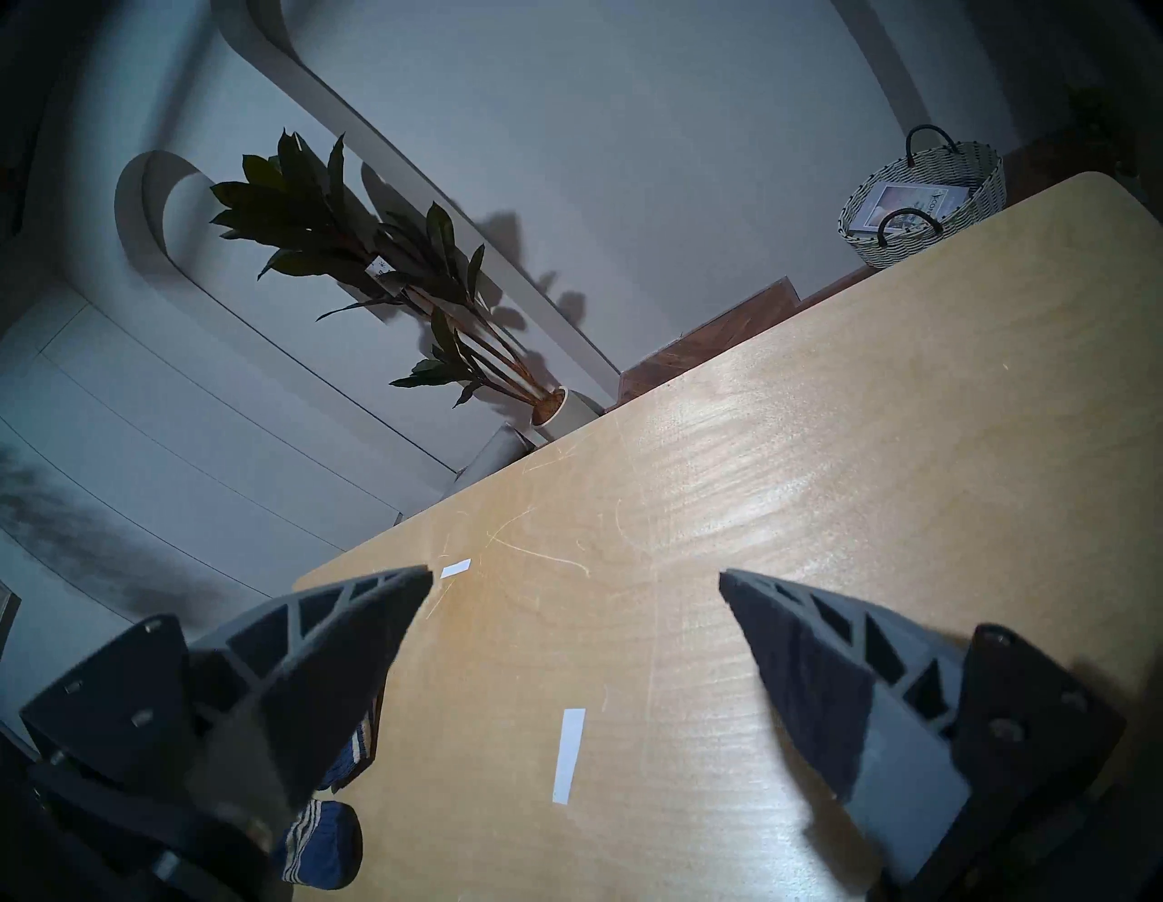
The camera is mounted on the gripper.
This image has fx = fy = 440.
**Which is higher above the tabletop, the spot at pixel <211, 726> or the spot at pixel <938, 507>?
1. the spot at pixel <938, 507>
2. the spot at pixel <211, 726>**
2. the spot at pixel <211, 726>

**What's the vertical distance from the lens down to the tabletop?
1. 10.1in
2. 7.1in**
2. 7.1in

